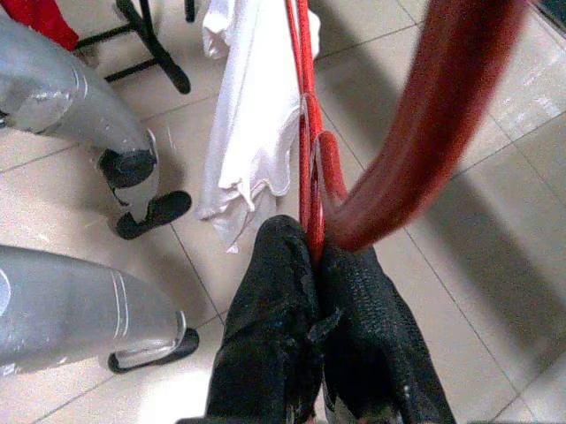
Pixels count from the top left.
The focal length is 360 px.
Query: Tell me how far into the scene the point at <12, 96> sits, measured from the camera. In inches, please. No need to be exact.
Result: 13
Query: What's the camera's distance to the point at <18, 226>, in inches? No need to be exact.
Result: 32
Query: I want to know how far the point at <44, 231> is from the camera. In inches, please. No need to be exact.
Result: 32
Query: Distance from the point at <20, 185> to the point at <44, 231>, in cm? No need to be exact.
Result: 14
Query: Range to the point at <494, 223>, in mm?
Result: 1020
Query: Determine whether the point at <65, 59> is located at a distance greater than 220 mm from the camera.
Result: yep
